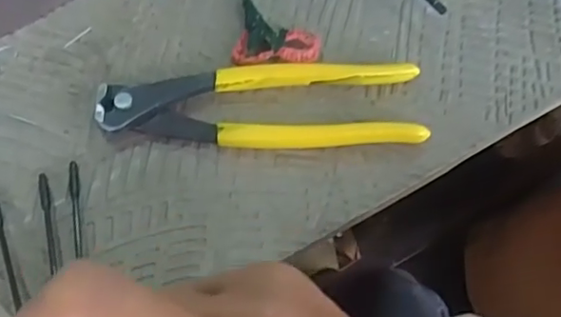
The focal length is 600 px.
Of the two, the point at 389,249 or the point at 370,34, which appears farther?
the point at 389,249

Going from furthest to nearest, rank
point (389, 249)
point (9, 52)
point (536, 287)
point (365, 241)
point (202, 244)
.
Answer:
point (365, 241), point (389, 249), point (536, 287), point (9, 52), point (202, 244)

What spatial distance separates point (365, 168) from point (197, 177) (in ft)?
0.279

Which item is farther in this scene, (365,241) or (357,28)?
(365,241)

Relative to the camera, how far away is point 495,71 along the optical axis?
339 millimetres

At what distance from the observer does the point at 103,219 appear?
11.37 inches

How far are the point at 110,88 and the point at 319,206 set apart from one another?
4.80 inches

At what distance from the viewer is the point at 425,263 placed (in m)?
1.037

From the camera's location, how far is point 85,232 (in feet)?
0.934

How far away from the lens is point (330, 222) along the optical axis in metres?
0.296

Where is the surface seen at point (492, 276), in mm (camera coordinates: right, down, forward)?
(334, 188, 986)

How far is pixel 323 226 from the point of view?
0.295 meters

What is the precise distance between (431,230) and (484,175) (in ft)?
0.441

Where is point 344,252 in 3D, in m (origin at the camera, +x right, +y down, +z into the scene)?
(0.116, 0.171, 1.107)

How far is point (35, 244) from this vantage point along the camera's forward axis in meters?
0.280

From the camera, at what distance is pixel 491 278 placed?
98.5 cm

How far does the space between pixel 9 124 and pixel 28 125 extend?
0.010 meters

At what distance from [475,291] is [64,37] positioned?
35.30 inches

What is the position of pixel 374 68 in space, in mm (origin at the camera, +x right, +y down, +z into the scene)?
(49, -47, 322)

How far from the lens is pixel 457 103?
32.8 cm

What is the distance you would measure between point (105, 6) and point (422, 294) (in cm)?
32.9

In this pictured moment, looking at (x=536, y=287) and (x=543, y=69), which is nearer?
(x=543, y=69)

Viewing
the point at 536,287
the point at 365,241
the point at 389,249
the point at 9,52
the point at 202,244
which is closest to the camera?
the point at 202,244
